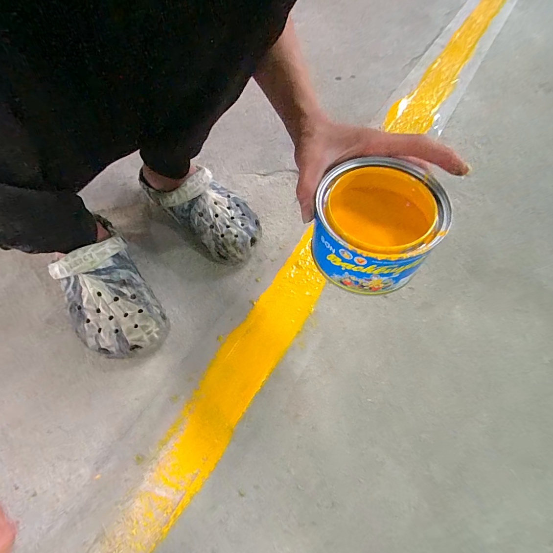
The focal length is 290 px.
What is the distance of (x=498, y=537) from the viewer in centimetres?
33.5

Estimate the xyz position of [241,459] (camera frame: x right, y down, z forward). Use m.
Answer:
(-0.044, 0.225, 0.357)

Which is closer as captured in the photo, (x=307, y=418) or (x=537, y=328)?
(x=307, y=418)

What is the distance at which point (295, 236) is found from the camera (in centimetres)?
50.8

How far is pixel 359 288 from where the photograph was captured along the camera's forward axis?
264mm

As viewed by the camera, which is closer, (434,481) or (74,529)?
(74,529)

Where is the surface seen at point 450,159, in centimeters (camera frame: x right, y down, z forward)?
(14.0, -9.4, 23.4)

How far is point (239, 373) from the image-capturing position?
407mm

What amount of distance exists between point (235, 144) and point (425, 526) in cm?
69.2

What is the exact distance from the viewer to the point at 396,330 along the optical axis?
0.448m

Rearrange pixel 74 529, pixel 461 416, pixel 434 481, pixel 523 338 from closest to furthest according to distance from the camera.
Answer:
pixel 74 529 → pixel 434 481 → pixel 461 416 → pixel 523 338

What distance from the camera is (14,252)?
1.540 ft

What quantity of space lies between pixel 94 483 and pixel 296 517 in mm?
237

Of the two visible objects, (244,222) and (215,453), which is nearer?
(215,453)

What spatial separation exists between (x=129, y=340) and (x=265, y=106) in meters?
0.593

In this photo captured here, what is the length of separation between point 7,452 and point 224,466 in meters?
0.259

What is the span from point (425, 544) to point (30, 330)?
578 millimetres

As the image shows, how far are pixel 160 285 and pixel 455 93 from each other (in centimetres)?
85.9

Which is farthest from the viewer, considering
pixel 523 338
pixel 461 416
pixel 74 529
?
pixel 523 338

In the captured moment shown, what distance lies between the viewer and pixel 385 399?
404 mm

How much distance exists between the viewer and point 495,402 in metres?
0.405

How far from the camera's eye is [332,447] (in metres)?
0.370

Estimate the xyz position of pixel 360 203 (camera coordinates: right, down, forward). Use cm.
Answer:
(8.8, -7.6, 30.3)
